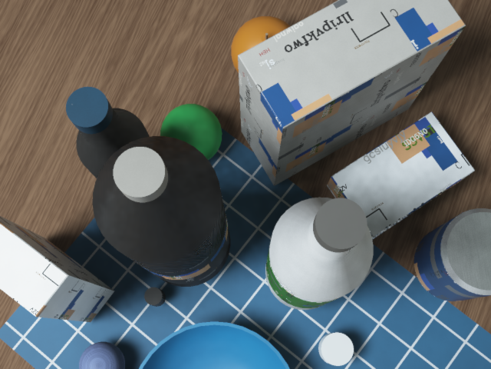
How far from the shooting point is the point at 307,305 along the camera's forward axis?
23.98 inches

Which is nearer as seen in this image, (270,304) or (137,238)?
(137,238)

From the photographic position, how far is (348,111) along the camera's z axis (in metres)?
0.597

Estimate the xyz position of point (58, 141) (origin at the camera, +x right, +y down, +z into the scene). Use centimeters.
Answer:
(-19.3, -4.5, 73.8)

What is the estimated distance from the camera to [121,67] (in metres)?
0.755

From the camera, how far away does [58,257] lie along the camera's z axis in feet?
1.992

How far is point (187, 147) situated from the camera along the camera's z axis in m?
0.487

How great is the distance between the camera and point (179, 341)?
0.664m

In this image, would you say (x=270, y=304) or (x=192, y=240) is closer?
(x=192, y=240)

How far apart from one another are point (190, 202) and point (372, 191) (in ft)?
0.904

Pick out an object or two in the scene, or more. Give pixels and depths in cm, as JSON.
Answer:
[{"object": "bottle", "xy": [318, 252], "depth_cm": 45.2}, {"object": "ball", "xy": [194, 127], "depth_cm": 67.7}]

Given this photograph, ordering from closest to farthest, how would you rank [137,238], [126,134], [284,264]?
[137,238] → [284,264] → [126,134]

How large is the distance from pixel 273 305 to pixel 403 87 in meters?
0.244

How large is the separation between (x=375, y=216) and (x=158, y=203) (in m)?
0.302

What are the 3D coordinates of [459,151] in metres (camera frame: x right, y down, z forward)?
(0.207, -0.032, 0.689)

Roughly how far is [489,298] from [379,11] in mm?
321

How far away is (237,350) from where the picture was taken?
677mm

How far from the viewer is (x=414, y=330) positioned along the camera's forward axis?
0.695 meters
